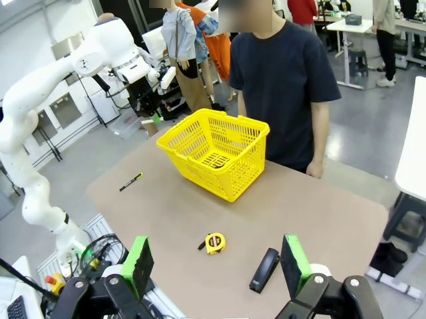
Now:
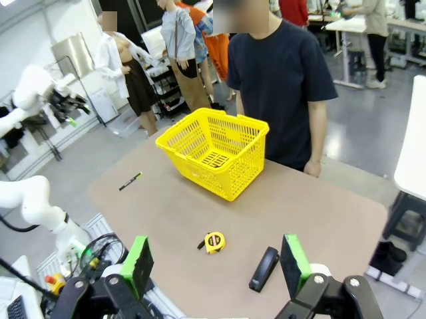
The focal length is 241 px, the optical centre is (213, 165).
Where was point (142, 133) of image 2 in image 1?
[143, 134]
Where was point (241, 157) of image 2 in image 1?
[242, 158]
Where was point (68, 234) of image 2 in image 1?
[68, 234]
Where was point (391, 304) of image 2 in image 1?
[392, 304]
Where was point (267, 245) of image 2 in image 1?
[268, 246]
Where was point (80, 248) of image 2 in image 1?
[80, 248]
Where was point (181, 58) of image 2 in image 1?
[181, 58]
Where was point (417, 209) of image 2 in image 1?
[417, 209]
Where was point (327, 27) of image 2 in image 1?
[328, 27]
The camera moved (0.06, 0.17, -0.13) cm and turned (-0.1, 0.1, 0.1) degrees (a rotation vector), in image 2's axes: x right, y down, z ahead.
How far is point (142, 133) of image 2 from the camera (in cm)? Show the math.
Match in image 1: (143, 134)
Lens distortion: small
Corrected for the turn = (143, 134) rotated by (0.1, -0.1, -0.1) degrees = (142, 134)
Disparity in y = 134 - 133 = 1 px, too small to triangulate
Depth by eye: about 334.9 cm
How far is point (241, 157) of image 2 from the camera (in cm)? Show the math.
Match in image 1: (242, 158)
Lens distortion: small
Corrected for the turn = (242, 158) rotated by (0.1, -0.1, -0.1) degrees = (242, 158)
Disparity in x = 242 - 241 = 1 px, too small to triangulate
Depth by eye: about 71.3 cm
